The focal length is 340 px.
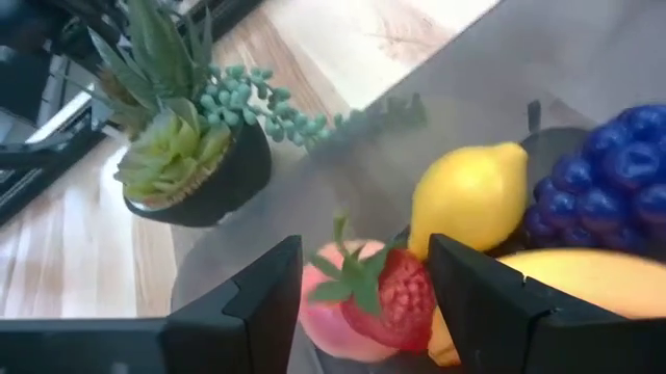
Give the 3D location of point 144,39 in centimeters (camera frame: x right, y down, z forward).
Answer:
(-10.9, -8.5, 19.1)

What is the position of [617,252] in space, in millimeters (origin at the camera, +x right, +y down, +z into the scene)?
(96, 22, 114)

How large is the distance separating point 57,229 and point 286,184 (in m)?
0.30

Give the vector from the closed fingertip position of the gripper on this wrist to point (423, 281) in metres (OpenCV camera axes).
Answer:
(0.023, 0.016, 0.019)

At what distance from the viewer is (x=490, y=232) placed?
5.25 inches

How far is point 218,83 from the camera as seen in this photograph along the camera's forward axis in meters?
0.21

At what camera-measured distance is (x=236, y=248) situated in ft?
0.77

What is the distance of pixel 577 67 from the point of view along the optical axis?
0.463 feet

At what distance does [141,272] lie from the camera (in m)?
0.27

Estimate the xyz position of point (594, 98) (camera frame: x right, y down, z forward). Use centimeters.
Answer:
(11.4, -4.0, 14.7)

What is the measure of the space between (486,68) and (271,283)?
0.12 metres

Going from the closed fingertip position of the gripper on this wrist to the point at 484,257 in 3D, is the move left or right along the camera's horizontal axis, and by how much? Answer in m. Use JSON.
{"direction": "right", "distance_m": 0.028}

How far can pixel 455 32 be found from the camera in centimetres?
23.3

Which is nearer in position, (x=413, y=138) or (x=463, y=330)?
(x=463, y=330)

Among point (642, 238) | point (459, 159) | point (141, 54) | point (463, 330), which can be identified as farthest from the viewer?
point (141, 54)

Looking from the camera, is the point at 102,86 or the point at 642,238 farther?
the point at 102,86

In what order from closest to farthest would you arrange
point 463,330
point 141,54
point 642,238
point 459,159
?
1. point 463,330
2. point 642,238
3. point 459,159
4. point 141,54

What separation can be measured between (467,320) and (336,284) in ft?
0.19

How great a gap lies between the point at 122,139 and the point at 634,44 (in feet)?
1.47

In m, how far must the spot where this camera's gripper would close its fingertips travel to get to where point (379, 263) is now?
0.02

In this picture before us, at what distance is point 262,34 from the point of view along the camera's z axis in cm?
35.3

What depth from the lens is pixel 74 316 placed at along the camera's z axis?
28.5cm

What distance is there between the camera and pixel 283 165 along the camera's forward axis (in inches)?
9.85

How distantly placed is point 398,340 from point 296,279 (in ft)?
0.18

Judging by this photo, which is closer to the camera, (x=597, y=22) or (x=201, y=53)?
(x=597, y=22)

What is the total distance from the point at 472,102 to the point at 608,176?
60 mm

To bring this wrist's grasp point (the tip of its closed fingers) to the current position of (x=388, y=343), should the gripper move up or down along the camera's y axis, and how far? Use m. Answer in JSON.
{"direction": "down", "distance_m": 0.038}
